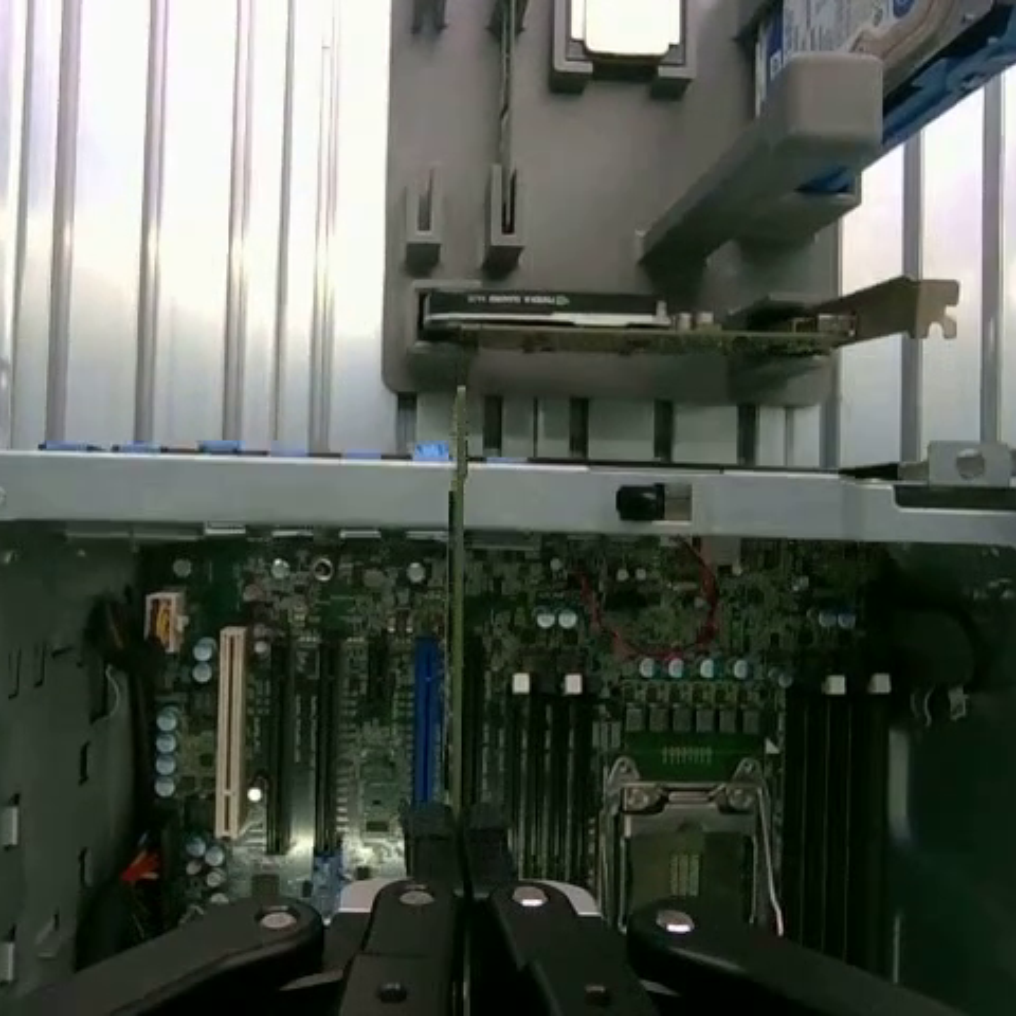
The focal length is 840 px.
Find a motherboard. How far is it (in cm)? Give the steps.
Pixel: (633, 667)
Endpoints: (155, 724), (784, 726)
Apparent span = √((784 − 155)² + (726 − 724)²) = 629 px
Real span ≈ 27.2 cm
Depth = focal length × real span ÷ apparent span = 840 × 27.2 ÷ 629 = 36.3 cm
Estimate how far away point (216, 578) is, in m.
0.36
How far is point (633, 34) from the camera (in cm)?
36.9
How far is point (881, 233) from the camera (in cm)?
39.6
